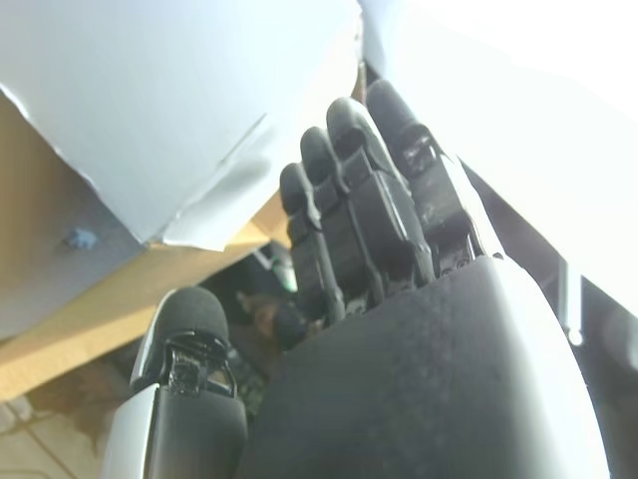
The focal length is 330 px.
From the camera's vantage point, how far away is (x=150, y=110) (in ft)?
0.486

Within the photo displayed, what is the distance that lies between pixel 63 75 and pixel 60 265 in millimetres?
320

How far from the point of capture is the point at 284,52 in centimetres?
14.4

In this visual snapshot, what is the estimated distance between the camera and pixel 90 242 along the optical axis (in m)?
0.384

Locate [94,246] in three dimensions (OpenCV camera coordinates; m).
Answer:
(-0.305, -0.010, 0.403)

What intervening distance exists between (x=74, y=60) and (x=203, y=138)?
75 mm

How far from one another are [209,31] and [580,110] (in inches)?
14.07

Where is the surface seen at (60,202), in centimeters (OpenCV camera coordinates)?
(-27.0, -5.1, 31.1)

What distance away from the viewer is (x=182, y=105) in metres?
0.147

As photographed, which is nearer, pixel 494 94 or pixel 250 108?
pixel 250 108

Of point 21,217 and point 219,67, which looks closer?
point 219,67

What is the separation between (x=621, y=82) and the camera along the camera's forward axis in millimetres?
294

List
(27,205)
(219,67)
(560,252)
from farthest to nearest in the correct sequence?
(560,252), (27,205), (219,67)

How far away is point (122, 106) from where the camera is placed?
0.489ft

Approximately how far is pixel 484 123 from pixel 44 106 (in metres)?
0.418

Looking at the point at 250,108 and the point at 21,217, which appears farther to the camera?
the point at 21,217

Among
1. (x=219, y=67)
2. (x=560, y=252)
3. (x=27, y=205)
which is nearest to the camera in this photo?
(x=219, y=67)

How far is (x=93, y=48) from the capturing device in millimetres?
149

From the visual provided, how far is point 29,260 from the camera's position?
1.102ft

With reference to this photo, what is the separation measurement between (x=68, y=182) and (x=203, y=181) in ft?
0.816

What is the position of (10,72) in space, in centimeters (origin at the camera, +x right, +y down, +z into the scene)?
(-16.1, -8.9, 15.4)

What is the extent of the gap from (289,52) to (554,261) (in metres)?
0.484

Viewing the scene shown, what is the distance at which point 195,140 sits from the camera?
14.7 cm
